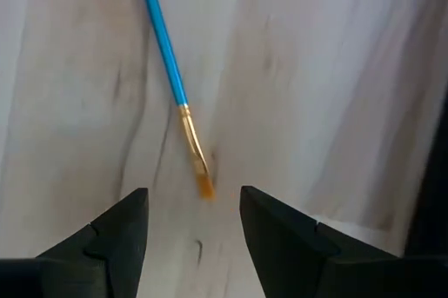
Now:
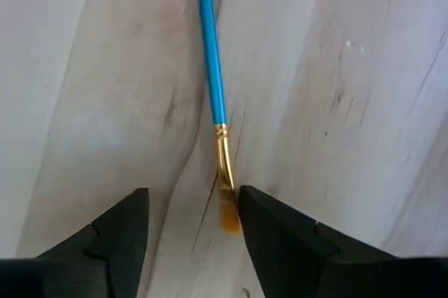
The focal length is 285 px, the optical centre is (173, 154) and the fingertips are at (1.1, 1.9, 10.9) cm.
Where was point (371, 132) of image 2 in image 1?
[296, 93]
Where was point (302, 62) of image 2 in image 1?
[232, 35]
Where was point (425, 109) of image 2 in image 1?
[340, 69]
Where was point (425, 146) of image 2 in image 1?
[342, 101]
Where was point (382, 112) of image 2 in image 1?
[304, 75]
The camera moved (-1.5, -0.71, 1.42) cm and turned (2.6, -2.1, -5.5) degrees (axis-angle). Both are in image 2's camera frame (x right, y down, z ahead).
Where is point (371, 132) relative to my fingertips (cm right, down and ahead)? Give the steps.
Match in image 1: (296, 93)
Lens distortion: small
Corrected for the turn = (296, 93) rotated by (-2.6, 2.1, 5.5) degrees = (312, 118)
Disparity in x = 312 - 371 = -59 px
Pixels from centre = 312 - 173 = 139 px
Depth = (focal length × move right - pixels from centre × move ahead) / disparity = (285 × (-1.5) - 139 × 1.42) / (-59) = (-427.5 - 197.38) / (-59) = -624.88 / (-59) = 10.6 cm
Right of the camera = (x - centre x) × depth / focal length = (371 - 173) × 10.6 / 285 = 7.4 cm
Down from the camera = (y - centre y) × depth / focal length = (132 - 154) × 10.6 / 285 = -0.8 cm
Offset = (right, down, depth) - fingertips = (7.4, -0.8, 10.6) - (1.1, 1.9, 10.9) = (6.3, -2.7, -0.3) cm
Between the fingers? no
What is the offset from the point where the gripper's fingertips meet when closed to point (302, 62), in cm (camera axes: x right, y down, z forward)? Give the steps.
Match in image 1: (232, 35)
Lens distortion: small
Corrected for the turn = (232, 35) rotated by (-2.6, 2.1, 5.5) degrees = (252, 56)
Disparity in x = 252 - 302 = -50 px
Pixels from centre = 252 - 173 = 79 px
Depth = (focal length × move right - pixels from centre × move ahead) / disparity = (285 × (-1.5) - 79 × 1.42) / (-50) = (-427.5 - 112.18) / (-50) = -539.68 / (-50) = 10.8 cm
Right of the camera = (x - centre x) × depth / focal length = (302 - 173) × 10.8 / 285 = 4.9 cm
Down from the camera = (y - centre y) × depth / focal length = (62 - 154) × 10.8 / 285 = -3.5 cm
Offset = (right, down, depth) - fingertips = (4.9, -3.5, 10.8) - (1.1, 1.9, 10.9) = (3.8, -5.4, -0.1) cm
Between the fingers? no
